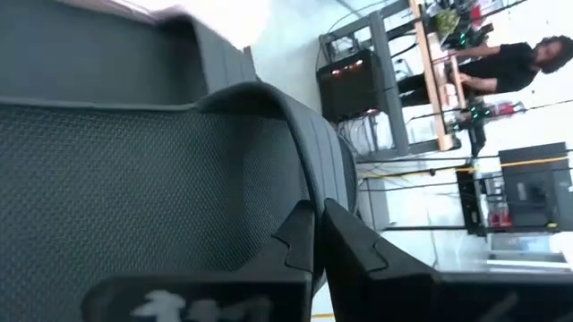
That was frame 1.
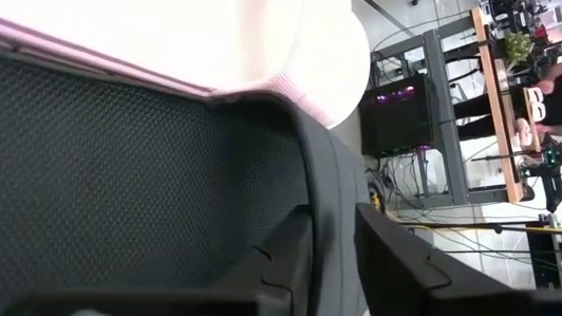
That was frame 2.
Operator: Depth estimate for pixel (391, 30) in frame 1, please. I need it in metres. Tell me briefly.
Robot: Roughly 2.54 meters.
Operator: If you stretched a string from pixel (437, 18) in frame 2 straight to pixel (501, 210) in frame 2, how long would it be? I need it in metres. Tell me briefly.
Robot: Around 2.37 meters, point to point.
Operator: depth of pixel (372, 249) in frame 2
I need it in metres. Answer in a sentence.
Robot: The camera is 0.08 meters from pixel (372, 249) in frame 2.
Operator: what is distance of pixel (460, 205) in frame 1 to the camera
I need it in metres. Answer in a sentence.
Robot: That's 2.26 meters.
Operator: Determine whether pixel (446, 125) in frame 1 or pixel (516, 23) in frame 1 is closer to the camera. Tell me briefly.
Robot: Closer: pixel (446, 125) in frame 1
